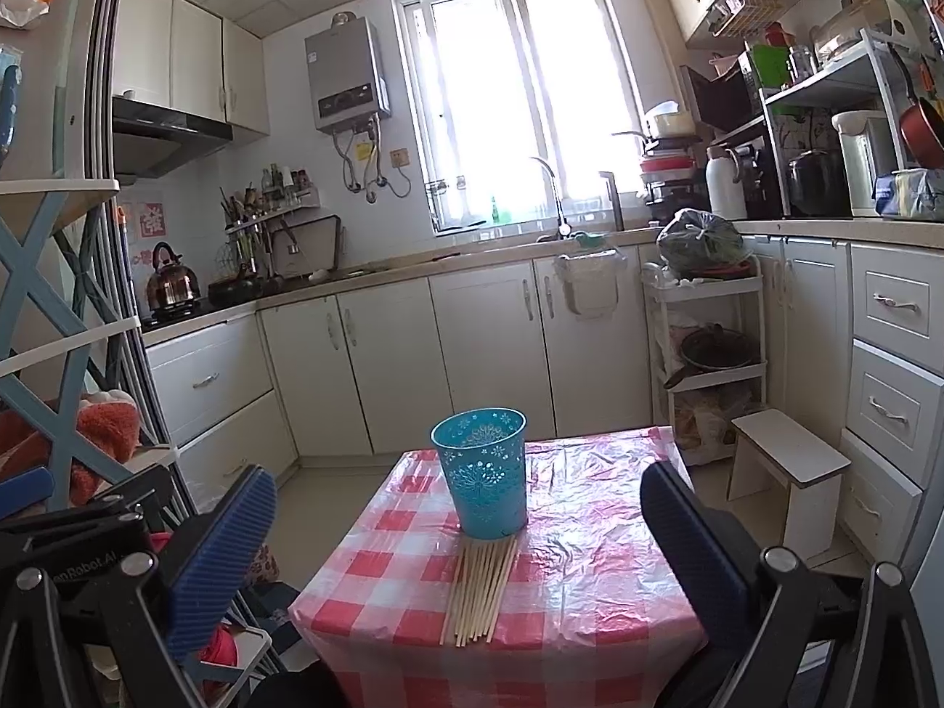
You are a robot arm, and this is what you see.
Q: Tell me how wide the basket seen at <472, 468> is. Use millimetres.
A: 111 mm
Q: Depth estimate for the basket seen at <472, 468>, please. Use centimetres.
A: 56.1 cm
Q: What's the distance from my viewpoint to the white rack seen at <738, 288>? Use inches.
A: 44.9 in
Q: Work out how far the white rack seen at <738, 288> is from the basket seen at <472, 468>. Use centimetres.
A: 105.6 cm
